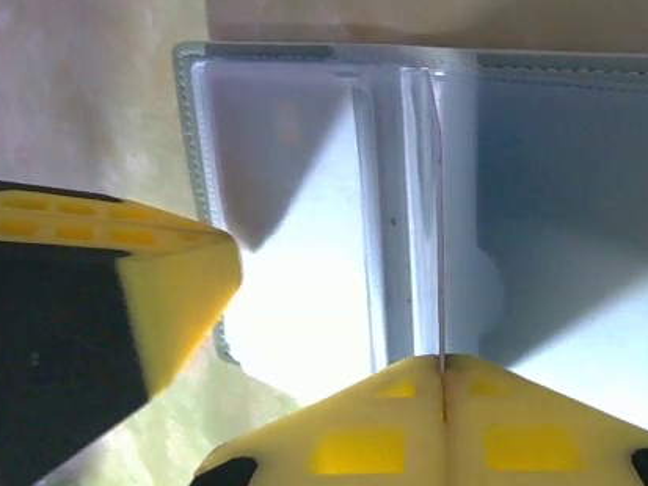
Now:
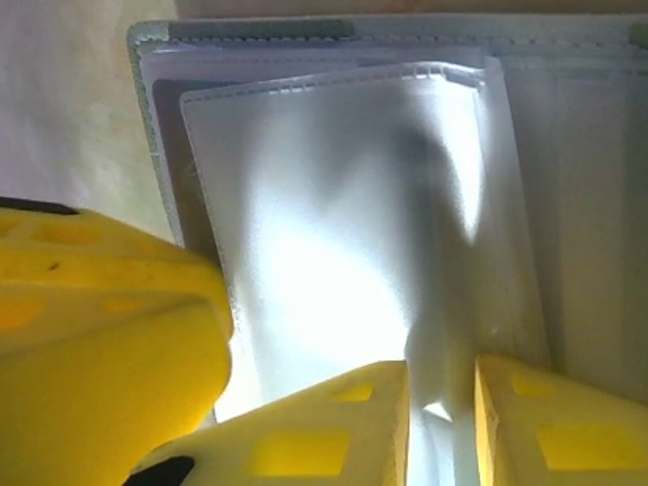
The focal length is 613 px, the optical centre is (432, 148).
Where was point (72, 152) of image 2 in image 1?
[106, 146]
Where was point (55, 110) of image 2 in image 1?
[94, 113]
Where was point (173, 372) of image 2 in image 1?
[210, 260]
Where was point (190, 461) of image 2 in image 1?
on the gripper
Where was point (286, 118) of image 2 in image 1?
[283, 107]
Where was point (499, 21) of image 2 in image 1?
[408, 49]
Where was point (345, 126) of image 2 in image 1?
[320, 111]
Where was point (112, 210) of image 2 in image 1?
[137, 189]
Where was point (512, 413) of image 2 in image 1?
on the gripper
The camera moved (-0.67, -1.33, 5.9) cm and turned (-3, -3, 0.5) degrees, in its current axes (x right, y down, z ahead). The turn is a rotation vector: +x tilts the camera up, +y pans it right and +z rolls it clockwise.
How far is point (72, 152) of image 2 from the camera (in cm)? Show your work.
In image 1: (106, 146)
Lens distortion: small
Without the rotation = (106, 146) rotated by (3, 3, -0.5) degrees = (146, 117)
Disparity in x = 146 - 72 = 74 px
Pixels from centre = 146 - 432 = -286 px
Depth = (focal length * move right - pixels from centre * move ahead) / disparity = (613 * (-0.67) - (-286) * 5.9) / 74 = (-410.71 - (-1687.4)) / 74 = 1276.69 / 74 = 17.3 cm
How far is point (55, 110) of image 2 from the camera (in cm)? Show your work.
In image 1: (94, 113)
Lens distortion: small
Without the rotation = (94, 113) rotated by (3, 3, -0.5) degrees = (133, 85)
Disparity in x = 133 - 55 = 78 px
Pixels from centre = 133 - 432 = -299 px
Depth = (focal length * move right - pixels from centre * move ahead) / disparity = (613 * (-0.67) - (-299) * 5.9) / 78 = (-410.71 - (-1764.1)) / 78 = 1353.39 / 78 = 17.4 cm
